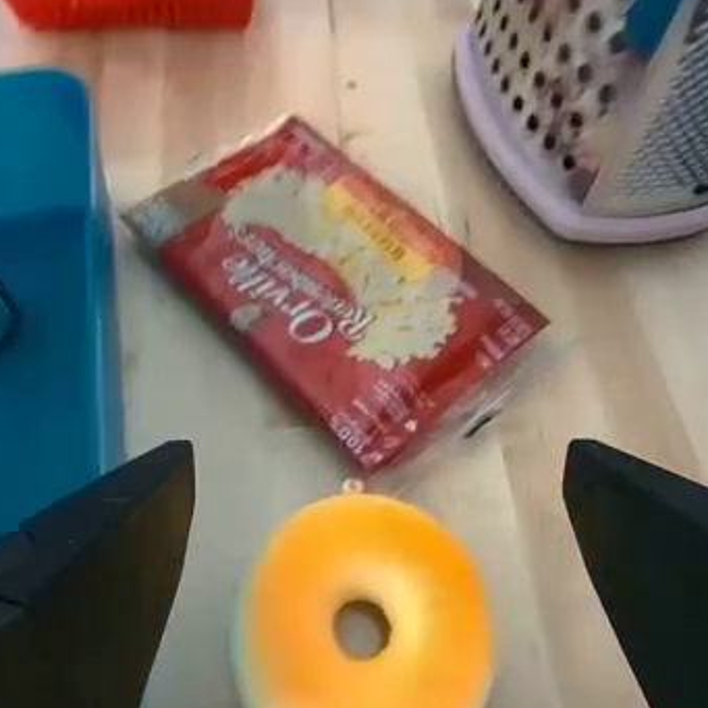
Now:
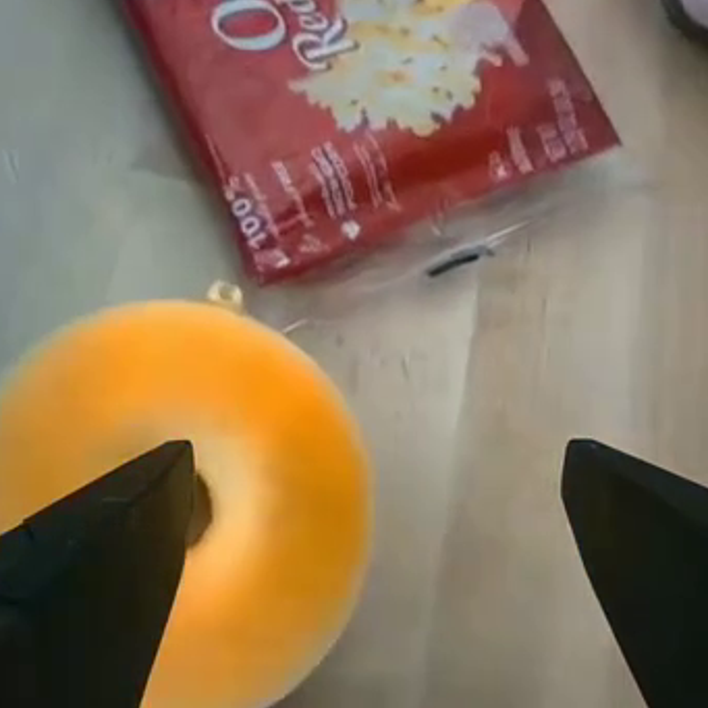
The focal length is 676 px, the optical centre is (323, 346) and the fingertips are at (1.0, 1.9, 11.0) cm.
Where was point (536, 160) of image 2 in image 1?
[504, 349]
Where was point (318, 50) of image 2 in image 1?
[354, 328]
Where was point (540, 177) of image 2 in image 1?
[511, 357]
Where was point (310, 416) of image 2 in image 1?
[431, 540]
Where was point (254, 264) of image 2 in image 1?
[362, 464]
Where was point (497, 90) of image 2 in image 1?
[465, 317]
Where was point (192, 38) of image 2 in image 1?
[282, 345]
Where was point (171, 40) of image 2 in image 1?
[271, 350]
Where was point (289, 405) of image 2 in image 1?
[417, 537]
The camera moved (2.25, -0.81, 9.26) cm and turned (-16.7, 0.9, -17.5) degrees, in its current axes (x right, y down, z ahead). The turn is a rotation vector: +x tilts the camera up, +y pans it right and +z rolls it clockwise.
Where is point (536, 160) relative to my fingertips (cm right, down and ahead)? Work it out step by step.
Same point in image 1: (504, 349)
Lens distortion: small
With the camera's turn undone = (504, 349) rotated by (16.7, -0.9, 17.5) degrees = (519, 206)
Parallax in y = 206 - 160 = 46 px
Pixels from centre = 206 - 346 = -140 px
Depth = (focal length * move down - pixels from centre * move ahead) / parallax = (676 * (-0.81) - (-140) * 9.26) / 46 = (-547.56 - (-1296.4)) / 46 = 748.84 / 46 = 16.3 cm
Right of the camera = (x - centre x) * depth / focal length = (536 - 323) * 16.3 / 676 = 5.1 cm
Down from the camera = (y - centre y) * depth / focal length = (160 - 346) * 16.3 / 676 = -4.5 cm
Offset = (right, down, depth) - fingertips = (5.1, -4.5, 16.3) - (1.0, 1.9, 11.0) = (4.1, -6.4, 5.3) cm
Between the fingers? no
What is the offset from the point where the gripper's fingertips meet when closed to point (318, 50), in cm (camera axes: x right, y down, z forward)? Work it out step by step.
Same point in image 1: (354, 328)
Lens distortion: small
With the camera's turn undone = (354, 328) rotated by (16.7, -0.9, 17.5) degrees = (380, 136)
Parallax in y = 136 - 50 = 86 px
Pixels from centre = 136 - 346 = -210 px
Depth = (focal length * move down - pixels from centre * move ahead) / parallax = (676 * (-0.81) - (-210) * 9.26) / 86 = (-547.56 - (-1944.6)) / 86 = 1397.04 / 86 = 16.2 cm
Right of the camera = (x - centre x) * depth / focal length = (318 - 323) * 16.2 / 676 = -0.1 cm
Down from the camera = (y - centre y) * depth / focal length = (50 - 346) * 16.2 / 676 = -7.1 cm
Offset = (right, down, depth) - fingertips = (-0.1, -7.1, 16.2) - (1.0, 1.9, 11.0) = (-1.1, -9.0, 5.2) cm
Between the fingers? no
